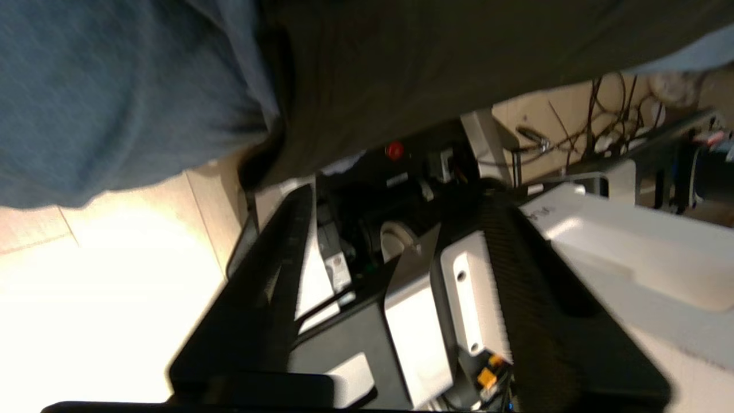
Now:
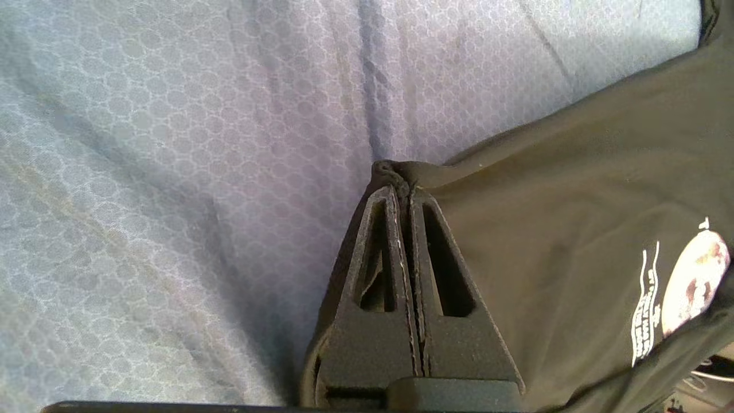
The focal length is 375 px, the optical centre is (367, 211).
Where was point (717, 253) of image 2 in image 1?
out of view
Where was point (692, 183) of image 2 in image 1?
out of view
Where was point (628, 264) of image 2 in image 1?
out of view
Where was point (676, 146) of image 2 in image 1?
out of view
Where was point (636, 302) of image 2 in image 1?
out of view
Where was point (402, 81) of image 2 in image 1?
out of view
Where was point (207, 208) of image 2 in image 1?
out of view
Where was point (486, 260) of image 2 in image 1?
out of view
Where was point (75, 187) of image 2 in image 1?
out of view
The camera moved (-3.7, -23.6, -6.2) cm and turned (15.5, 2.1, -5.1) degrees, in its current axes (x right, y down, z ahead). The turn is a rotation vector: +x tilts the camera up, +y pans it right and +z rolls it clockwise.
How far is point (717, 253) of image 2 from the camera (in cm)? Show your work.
Same point in image 1: out of view, so can't triangulate
Depth by eye ≈ 38.3 cm
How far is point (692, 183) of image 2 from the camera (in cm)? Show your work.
Same point in image 1: out of view, so can't triangulate
Depth by eye ≈ 33.6 cm
